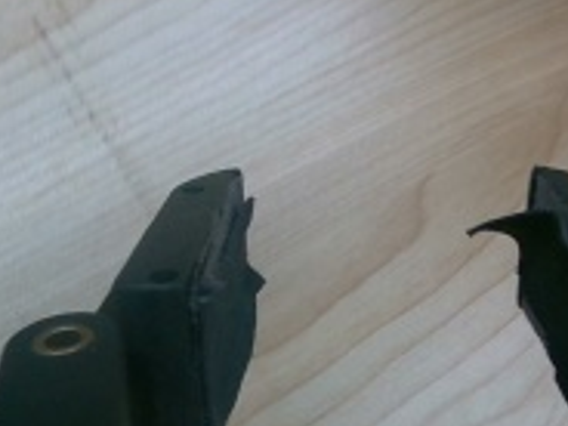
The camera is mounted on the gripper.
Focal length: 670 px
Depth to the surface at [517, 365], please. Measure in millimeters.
around 178 millimeters
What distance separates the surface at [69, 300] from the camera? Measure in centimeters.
around 17.0 centimeters
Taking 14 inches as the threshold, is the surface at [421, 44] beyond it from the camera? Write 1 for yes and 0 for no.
0
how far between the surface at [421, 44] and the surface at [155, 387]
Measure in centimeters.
around 14.7 centimeters
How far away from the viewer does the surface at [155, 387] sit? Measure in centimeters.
around 8.2 centimeters
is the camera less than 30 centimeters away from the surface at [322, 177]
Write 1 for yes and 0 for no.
1
